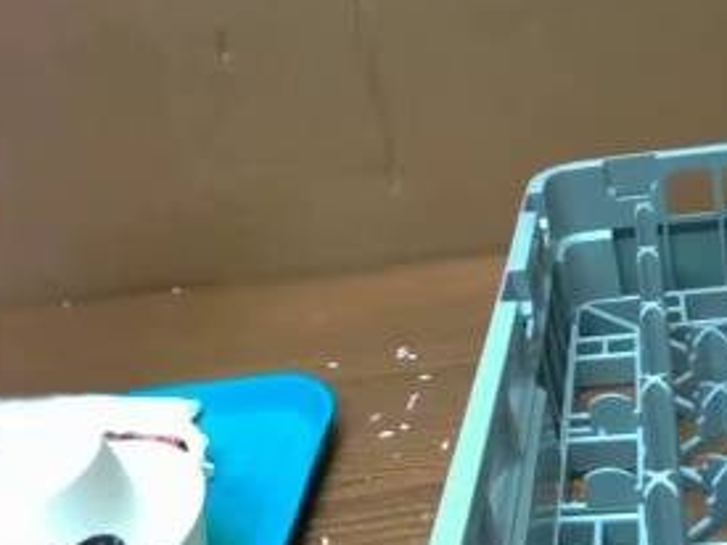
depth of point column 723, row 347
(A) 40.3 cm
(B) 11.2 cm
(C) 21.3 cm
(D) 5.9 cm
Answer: (A) 40.3 cm
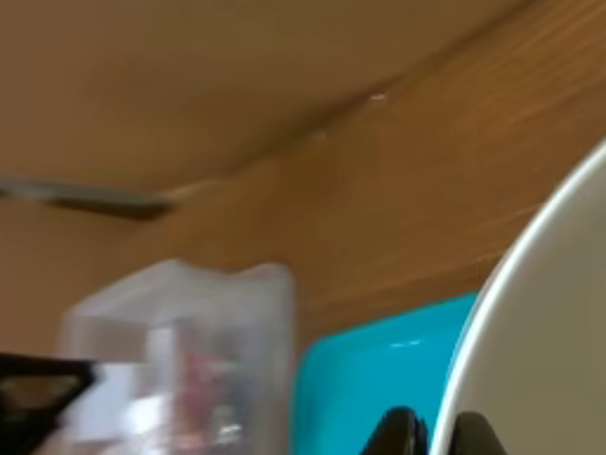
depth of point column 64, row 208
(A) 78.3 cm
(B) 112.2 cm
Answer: (B) 112.2 cm
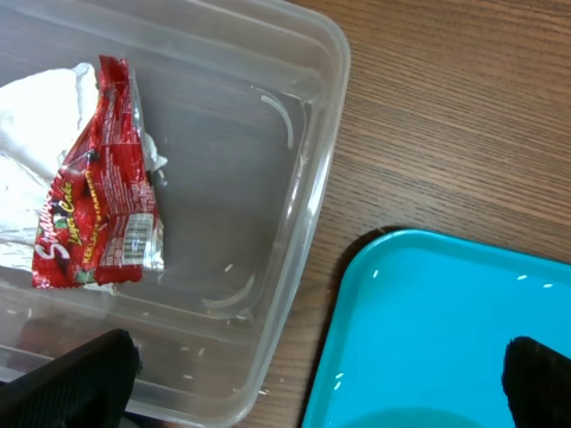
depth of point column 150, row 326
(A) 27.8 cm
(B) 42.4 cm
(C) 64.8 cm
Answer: (A) 27.8 cm
